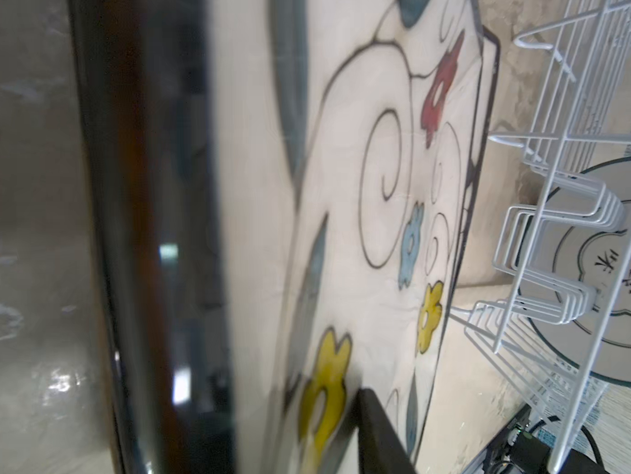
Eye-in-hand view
The point at [434, 338] lies at roughly 20.0 cm from the camera.
Between the point at [4, 426] and the point at [11, 280], the distance is 5.4 cm.
Comparing how far the point at [347, 15] and the point at [8, 365] are from the camera, the farther is the point at [8, 365].
In this image, the depth of the point at [4, 426] is roughly 11.3 cm.
The depth of the point at [11, 280] is 10.4 cm.
A string stretched from the point at [8, 365] to the point at [48, 232] would measure 4.8 cm.
The photo places the point at [48, 232] at a depth of 10.6 cm.
The vector from the point at [434, 338] to the point at [347, 15] has a length of 18.7 cm.
